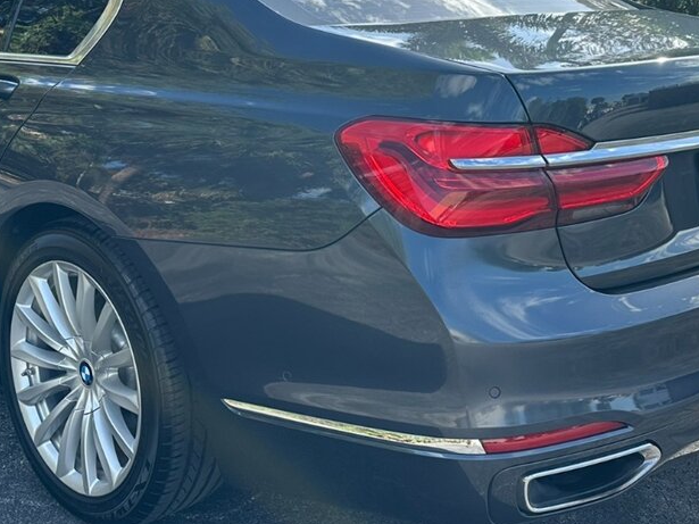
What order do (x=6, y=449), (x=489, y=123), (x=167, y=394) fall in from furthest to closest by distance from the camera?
(x=6, y=449) > (x=167, y=394) > (x=489, y=123)

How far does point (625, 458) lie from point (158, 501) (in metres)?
1.09

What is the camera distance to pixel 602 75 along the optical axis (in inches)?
90.8

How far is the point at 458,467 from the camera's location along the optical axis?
7.32 feet

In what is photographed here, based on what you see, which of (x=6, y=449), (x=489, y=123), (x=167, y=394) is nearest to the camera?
(x=489, y=123)

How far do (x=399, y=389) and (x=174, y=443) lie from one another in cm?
65

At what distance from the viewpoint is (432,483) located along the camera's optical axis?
2273mm

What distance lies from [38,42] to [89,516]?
4.15 ft

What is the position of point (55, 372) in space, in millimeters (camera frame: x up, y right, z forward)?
(-292, -781, 2982)

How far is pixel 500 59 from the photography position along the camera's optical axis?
7.61 feet

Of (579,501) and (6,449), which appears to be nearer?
(579,501)

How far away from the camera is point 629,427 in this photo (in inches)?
91.7

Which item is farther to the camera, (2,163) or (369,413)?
(2,163)

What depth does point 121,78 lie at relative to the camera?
8.98 ft

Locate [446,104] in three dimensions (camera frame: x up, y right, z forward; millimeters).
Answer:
(307, 186, 2196)

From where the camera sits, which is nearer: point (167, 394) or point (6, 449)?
point (167, 394)

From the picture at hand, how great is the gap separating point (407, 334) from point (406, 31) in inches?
29.6

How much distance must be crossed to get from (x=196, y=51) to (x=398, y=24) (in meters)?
0.48

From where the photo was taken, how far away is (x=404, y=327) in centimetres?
222

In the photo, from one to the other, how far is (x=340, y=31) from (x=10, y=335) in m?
1.27

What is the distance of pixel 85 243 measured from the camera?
8.95ft

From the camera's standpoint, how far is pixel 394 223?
2.20 metres

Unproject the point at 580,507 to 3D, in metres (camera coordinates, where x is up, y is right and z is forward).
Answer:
(-0.49, 0.46, 2.34)
